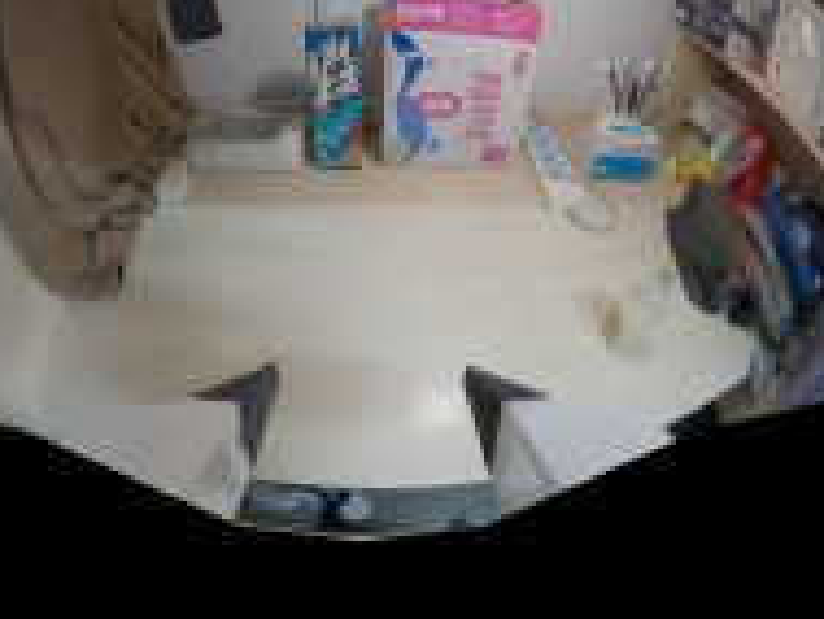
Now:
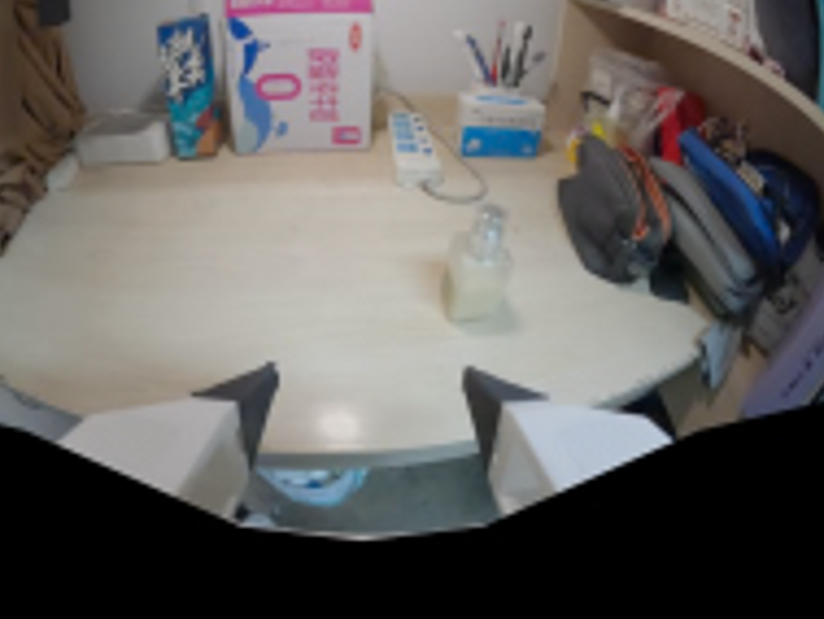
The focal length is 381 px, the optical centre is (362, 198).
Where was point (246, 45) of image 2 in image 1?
[408, 61]
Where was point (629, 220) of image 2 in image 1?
[728, 268]
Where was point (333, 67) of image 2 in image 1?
[494, 90]
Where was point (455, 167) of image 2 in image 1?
[589, 193]
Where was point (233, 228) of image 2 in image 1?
[412, 261]
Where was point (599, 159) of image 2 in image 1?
[709, 208]
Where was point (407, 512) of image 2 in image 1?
[486, 486]
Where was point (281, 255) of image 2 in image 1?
[469, 292]
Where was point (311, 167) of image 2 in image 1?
[464, 187]
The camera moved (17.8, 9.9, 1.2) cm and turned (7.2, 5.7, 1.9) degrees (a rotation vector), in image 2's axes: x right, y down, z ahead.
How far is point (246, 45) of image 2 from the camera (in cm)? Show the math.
In image 1: (408, 61)
Lens distortion: too large to triangulate
Depth ≈ 51.1 cm
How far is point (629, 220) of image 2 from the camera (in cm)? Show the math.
In image 1: (728, 268)
Lens distortion: too large to triangulate
Depth ≈ 33.5 cm
